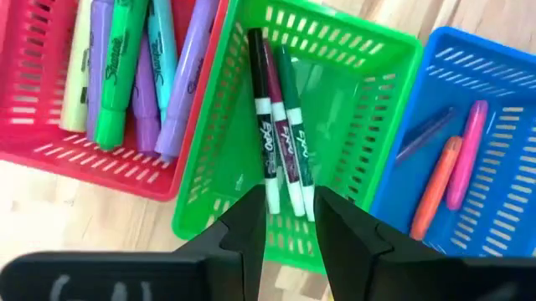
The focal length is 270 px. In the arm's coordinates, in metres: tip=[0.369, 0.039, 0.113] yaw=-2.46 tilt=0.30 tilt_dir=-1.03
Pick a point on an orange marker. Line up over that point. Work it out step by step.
Orange marker: at (437, 186)
Going straight down, the gripper lands at: (279, 173)
Gap right in the image ≈ 0.125 m
Gap up in the image ≈ -0.013 m
Image right, in the arm's axes = (cos(yaw), sin(yaw)) = (cos(-2.46), sin(-2.46)) = (-0.777, -0.630)
Image up, in the arm's axes = (-sin(yaw), cos(yaw)) = (0.630, -0.777)
Move = gap right × image right + gap up × image up = 0.125 × (-0.777, -0.630) + (-0.013) × (0.630, -0.777) = (-0.105, -0.069) m
New position = tip + move = (0.369, 0.039) + (-0.105, -0.069) = (0.264, -0.030) m
Distance to move = √((-0.105)² + (-0.069)²) = 0.126 m
Lined up to begin with (within 0.02 m)? 0.126 ≥ 0.02, so no
